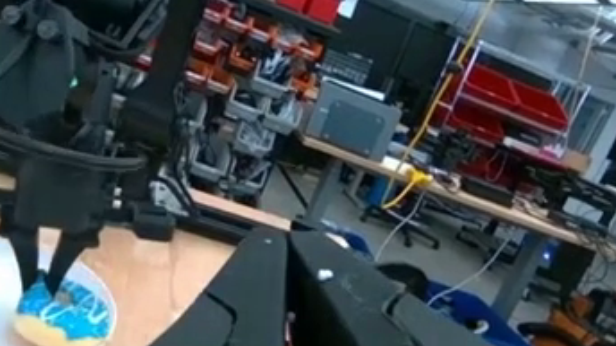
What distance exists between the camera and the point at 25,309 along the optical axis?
399 mm

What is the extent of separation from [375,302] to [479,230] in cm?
441.7

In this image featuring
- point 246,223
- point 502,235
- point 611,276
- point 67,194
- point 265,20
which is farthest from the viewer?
point 502,235

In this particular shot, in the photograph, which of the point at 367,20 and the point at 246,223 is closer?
the point at 246,223

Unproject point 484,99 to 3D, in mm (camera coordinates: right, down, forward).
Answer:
(1101, -472, 3869)

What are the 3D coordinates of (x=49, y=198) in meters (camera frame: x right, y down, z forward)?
(-0.167, 0.017, 0.358)

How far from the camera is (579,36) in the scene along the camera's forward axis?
507.0cm

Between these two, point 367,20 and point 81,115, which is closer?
point 81,115

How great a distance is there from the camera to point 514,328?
9.715ft

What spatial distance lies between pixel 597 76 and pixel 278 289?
18.392ft

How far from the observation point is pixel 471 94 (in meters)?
3.854

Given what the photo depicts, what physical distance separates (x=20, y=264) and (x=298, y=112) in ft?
6.350

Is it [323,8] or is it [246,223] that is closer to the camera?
[246,223]

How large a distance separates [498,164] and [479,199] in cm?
135.1

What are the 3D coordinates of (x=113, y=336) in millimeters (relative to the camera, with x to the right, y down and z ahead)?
(-164, 137, 479)

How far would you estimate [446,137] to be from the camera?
3.039 meters

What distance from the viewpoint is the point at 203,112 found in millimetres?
2176

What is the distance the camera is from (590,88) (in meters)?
5.092

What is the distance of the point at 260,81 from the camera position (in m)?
2.186

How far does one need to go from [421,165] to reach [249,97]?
882 mm

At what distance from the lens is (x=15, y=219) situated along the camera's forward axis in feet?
1.183

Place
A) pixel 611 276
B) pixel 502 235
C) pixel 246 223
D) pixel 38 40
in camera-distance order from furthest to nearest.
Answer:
1. pixel 502 235
2. pixel 611 276
3. pixel 246 223
4. pixel 38 40

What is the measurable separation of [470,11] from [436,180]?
109.05 inches
